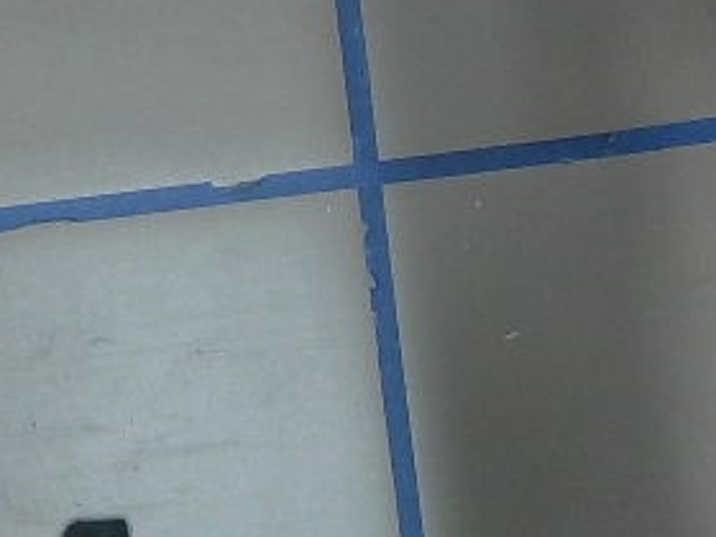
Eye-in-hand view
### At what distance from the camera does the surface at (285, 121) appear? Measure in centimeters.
48.1 cm

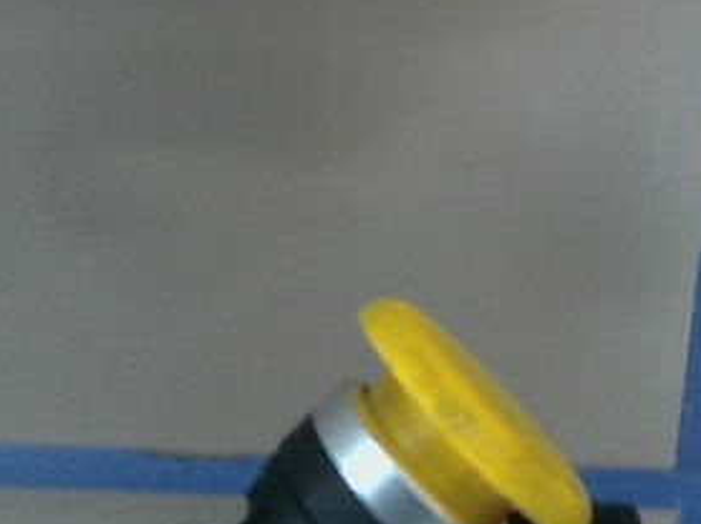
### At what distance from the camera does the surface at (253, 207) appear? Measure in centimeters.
22.6 cm

